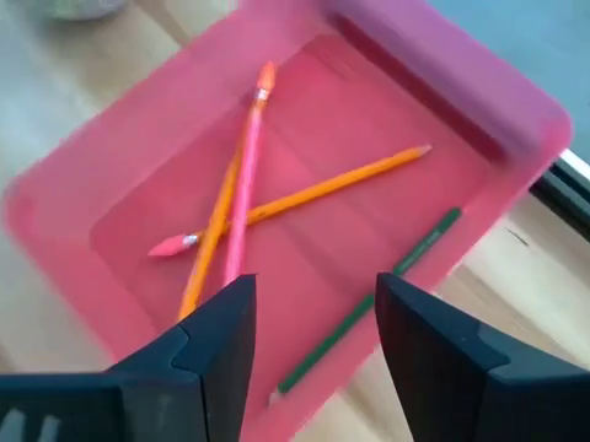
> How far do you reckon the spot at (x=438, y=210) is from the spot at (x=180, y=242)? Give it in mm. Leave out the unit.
169
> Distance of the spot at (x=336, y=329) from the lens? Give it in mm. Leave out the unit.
244
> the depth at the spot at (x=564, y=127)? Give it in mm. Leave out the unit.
215
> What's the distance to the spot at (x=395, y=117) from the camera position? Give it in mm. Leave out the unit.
283
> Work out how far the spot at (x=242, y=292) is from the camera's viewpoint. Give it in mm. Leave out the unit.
91
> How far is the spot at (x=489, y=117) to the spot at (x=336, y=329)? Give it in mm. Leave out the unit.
164
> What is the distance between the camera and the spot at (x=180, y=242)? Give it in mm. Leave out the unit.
253
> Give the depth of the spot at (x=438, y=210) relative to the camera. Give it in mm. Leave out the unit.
266
